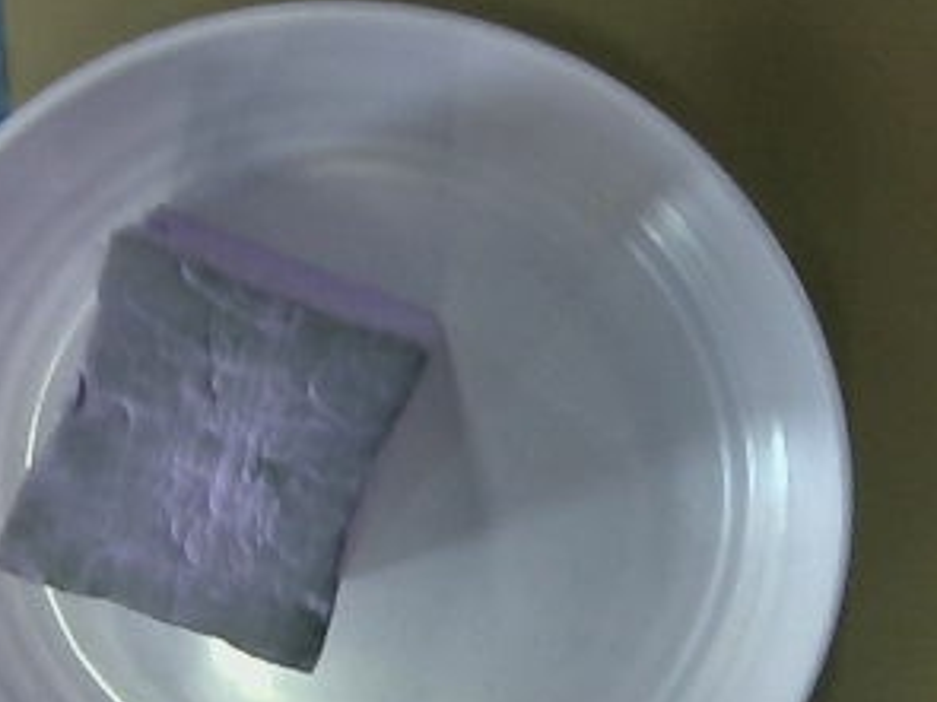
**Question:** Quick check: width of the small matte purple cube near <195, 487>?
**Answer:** Approximately 5.8 cm.

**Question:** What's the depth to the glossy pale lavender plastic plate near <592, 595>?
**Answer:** It's roughly 33.2 cm from the lens.

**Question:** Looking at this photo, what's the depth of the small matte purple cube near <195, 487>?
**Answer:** Somewhere near 28.9 cm.

